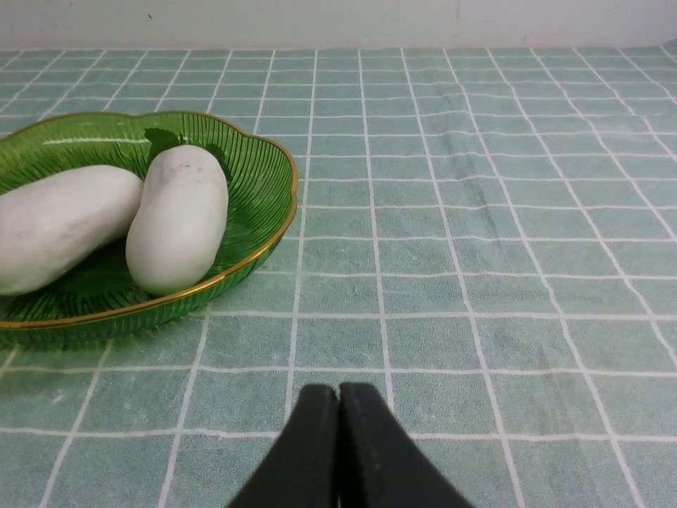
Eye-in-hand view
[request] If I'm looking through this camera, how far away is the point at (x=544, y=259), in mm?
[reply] 399 mm.
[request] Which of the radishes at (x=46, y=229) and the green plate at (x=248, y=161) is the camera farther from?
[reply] The green plate.
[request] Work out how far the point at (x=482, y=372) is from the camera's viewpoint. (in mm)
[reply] 318 mm.
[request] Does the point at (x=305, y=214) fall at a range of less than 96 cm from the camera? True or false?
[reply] True.
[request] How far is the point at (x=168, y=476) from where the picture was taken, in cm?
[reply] 26.5 cm.
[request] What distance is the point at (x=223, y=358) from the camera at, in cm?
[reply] 32.6 cm.
